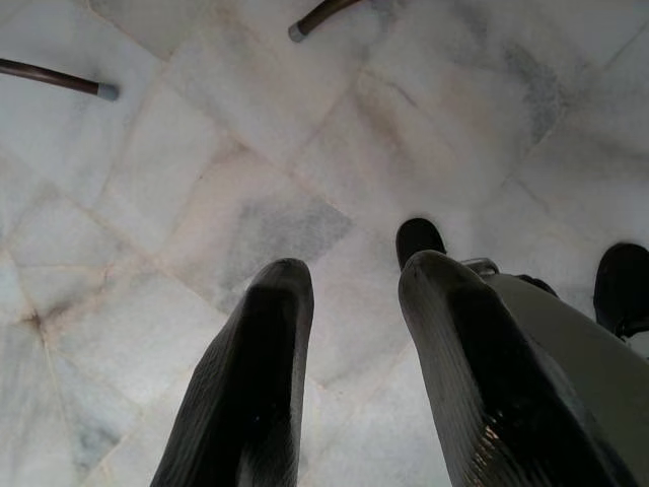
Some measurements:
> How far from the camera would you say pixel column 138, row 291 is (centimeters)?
About 71.0 centimeters
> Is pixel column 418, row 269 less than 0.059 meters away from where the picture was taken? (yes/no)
No
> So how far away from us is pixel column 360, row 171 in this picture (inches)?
About 25.5 inches
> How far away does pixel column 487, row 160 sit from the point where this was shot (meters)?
About 0.623 meters
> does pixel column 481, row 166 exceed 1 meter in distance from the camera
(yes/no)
No
